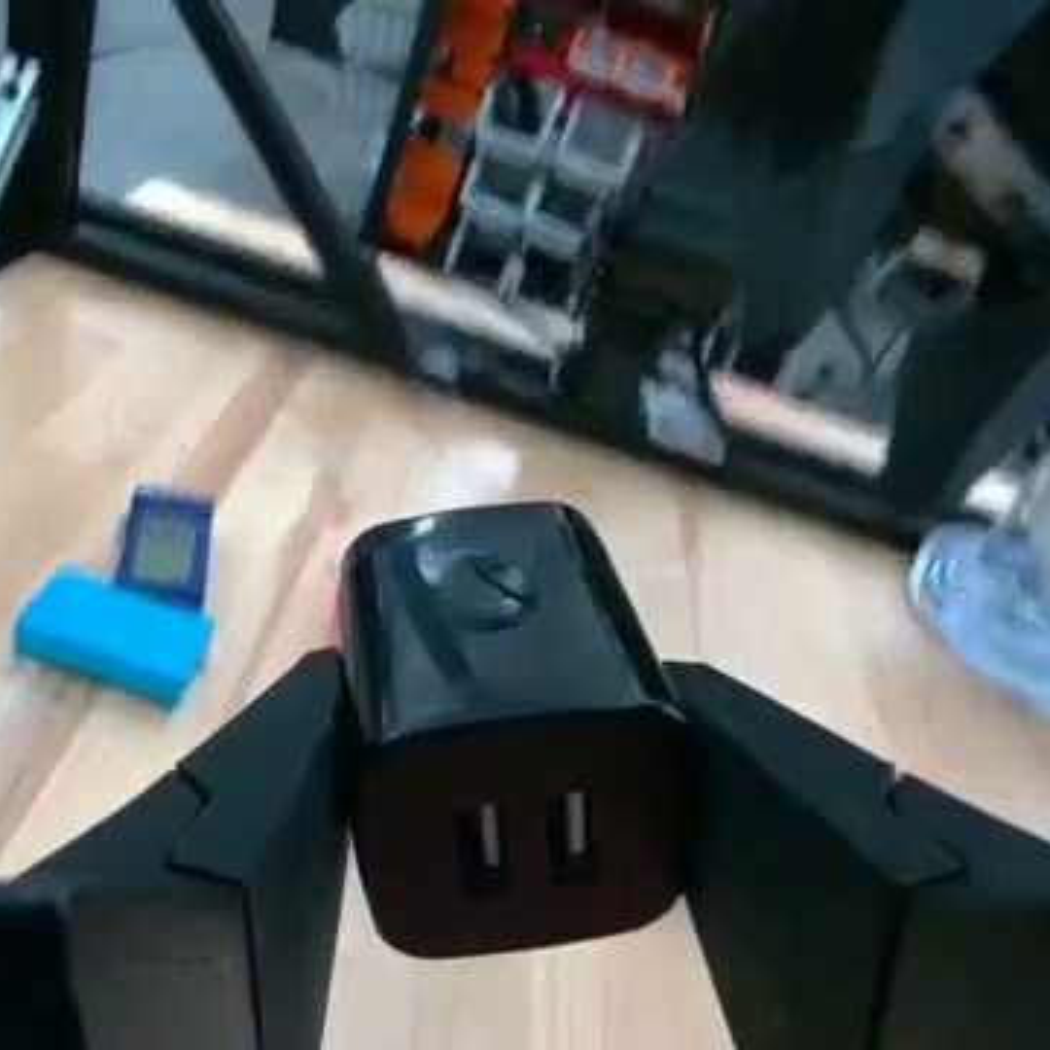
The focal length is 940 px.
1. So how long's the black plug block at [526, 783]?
My estimate is 0.048 meters.
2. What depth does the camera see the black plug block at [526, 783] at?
The depth is 0.087 meters.
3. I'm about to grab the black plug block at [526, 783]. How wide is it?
Maybe 0.029 meters.
